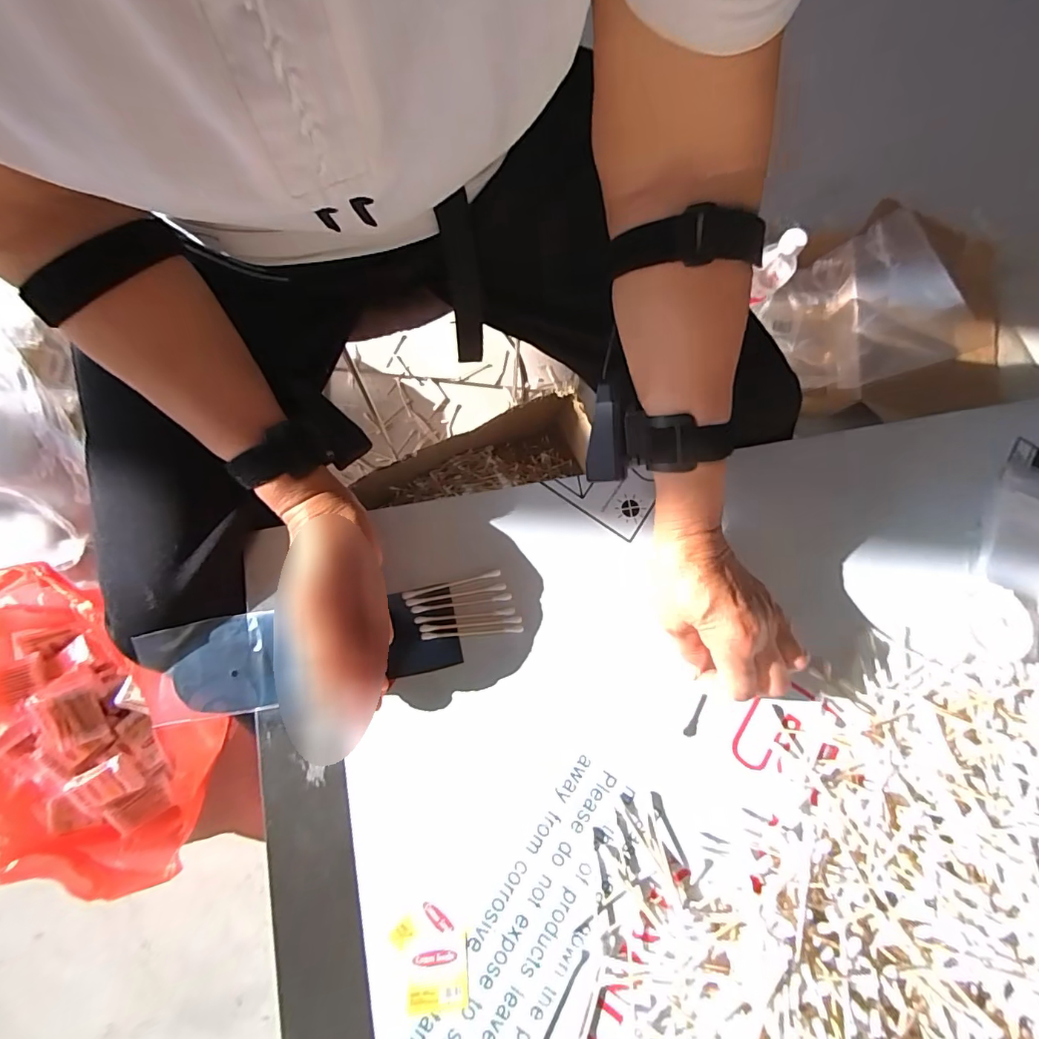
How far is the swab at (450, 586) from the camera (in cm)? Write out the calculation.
Opposite edges: (402, 595), (500, 578)
Physical size ≈ 7.3 cm
Size in the image = sqrt((500 - 402)^2 + (595 - 578)^2) = 99 px
Focal length ≈ 500 px
Depth = focal length * physical size / size in the image = 500 * 7.3 / 99 = 36.9 cm
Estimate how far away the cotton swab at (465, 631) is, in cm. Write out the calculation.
Opposite edges: (420, 634), (523, 628)
Physical size ≈ 7.5 cm
Size in the image = sqrt((523 - 420)^2 + (634 - 628)^2) = 103 px
Depth = focal length * physical size / size in the image = 500 * 7.5 / 103 = 36.4 cm
